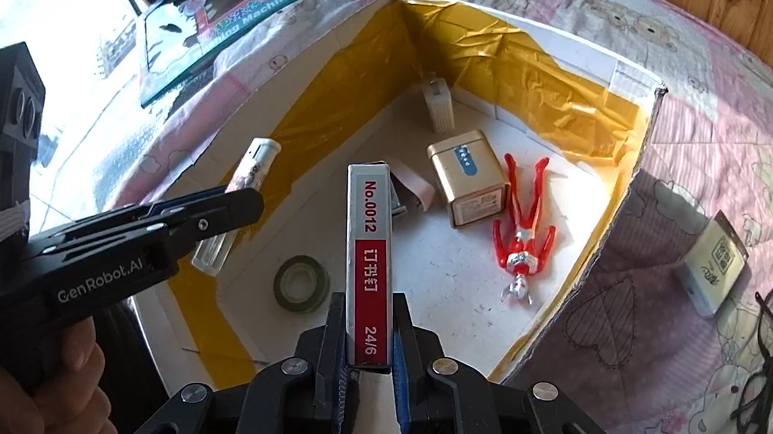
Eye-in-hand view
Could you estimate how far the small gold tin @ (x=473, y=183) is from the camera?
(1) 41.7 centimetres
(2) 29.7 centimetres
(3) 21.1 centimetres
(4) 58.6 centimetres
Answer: 3
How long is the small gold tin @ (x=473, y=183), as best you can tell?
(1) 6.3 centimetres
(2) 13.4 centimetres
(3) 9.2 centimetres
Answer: 1
